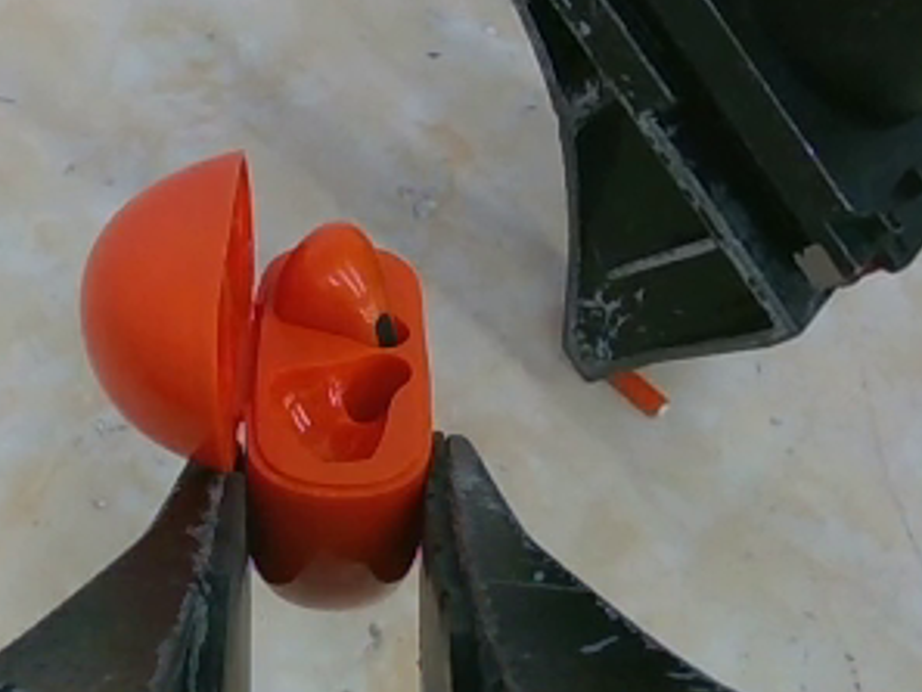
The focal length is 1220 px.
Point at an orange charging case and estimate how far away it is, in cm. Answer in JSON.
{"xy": [203, 358], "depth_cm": 12.0}
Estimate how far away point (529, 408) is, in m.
0.307
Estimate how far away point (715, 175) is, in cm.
23.6
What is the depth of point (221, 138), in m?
0.338
